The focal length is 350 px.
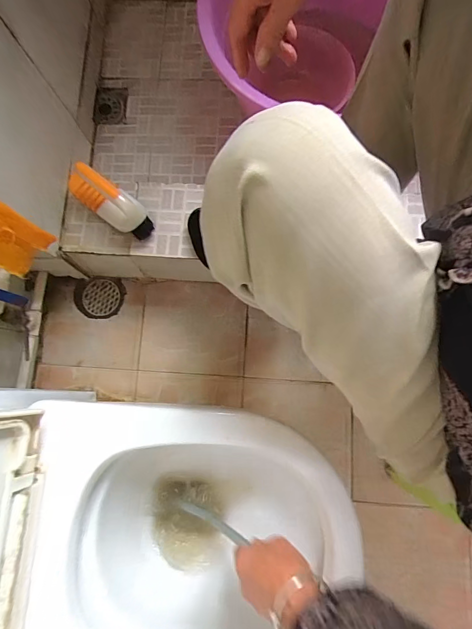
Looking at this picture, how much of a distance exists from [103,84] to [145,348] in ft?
1.996

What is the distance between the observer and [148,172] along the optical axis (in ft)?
2.576

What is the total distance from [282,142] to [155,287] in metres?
0.659

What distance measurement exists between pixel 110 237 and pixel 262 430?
0.476 m

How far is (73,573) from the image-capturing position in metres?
0.422

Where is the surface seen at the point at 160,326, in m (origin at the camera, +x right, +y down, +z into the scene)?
(-0.178, 0.029, 0.832)

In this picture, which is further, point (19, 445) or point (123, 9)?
point (123, 9)

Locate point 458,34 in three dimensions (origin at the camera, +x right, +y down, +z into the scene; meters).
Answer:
(0.210, -0.265, 0.336)

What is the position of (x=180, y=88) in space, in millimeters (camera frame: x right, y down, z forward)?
(-127, -518, 813)

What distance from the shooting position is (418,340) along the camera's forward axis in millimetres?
278

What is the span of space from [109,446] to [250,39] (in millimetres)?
479

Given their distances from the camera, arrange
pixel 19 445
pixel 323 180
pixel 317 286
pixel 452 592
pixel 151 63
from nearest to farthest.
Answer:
pixel 323 180, pixel 317 286, pixel 19 445, pixel 452 592, pixel 151 63

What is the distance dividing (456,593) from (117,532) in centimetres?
68.7

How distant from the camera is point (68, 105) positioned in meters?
0.698

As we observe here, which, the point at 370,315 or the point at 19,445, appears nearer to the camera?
the point at 370,315

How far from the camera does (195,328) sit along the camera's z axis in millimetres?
828

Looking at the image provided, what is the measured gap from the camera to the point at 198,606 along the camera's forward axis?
0.503m

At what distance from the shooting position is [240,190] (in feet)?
0.779

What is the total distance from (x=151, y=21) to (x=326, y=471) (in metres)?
1.001

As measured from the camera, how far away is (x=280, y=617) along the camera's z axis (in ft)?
1.032

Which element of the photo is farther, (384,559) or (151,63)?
(151,63)

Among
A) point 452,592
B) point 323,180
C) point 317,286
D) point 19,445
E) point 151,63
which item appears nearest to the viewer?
point 323,180

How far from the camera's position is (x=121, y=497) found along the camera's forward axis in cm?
56.4
